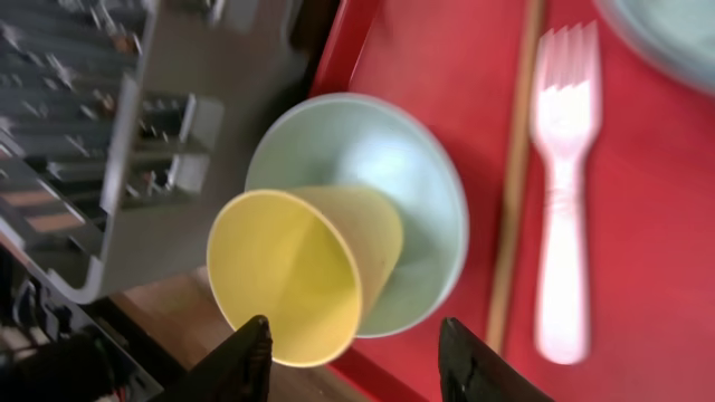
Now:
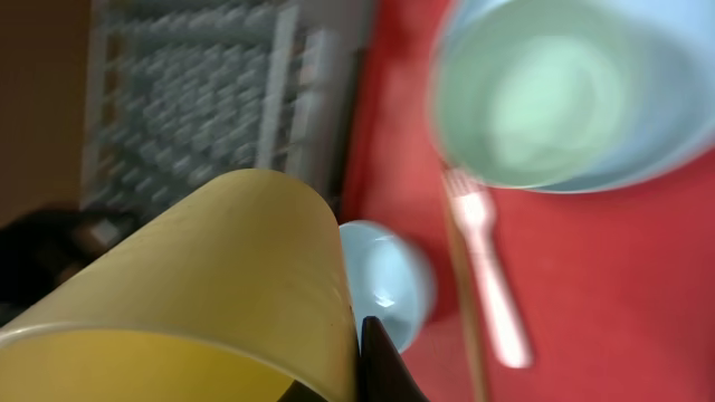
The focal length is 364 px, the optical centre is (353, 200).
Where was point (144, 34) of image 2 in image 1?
out of view
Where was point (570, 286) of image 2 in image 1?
[696, 265]
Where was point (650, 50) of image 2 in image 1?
out of view
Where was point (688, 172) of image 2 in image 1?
out of view
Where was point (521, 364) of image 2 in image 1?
[572, 360]
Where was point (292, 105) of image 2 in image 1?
out of view
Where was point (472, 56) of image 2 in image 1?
out of view
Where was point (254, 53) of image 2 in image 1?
out of view
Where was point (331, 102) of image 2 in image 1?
out of view
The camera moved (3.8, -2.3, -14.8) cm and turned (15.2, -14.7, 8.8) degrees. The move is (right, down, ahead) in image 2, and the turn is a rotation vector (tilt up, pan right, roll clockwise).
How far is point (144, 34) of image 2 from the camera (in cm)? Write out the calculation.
Match in image 1: out of view, so can't triangulate
Depth ≈ 58.7 cm
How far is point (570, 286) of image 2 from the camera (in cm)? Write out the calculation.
Match in image 1: (696, 265)
Lens distortion: small
Corrected for the turn = (696, 265) rotated by (-15.2, 14.7, -8.8) degrees = (1003, 329)
Shift in x = 1003 - 570 = 433 px
Pixels from centre = 1003 - 353 = 650 px
Depth = (focal length × move right - pixels from centre × move ahead) / shift = (364 × 3.8 - 650 × (-14.8)) / 433 = (1383.2 - (-9620)) / 433 = 11003.2 / 433 = 25.4 cm
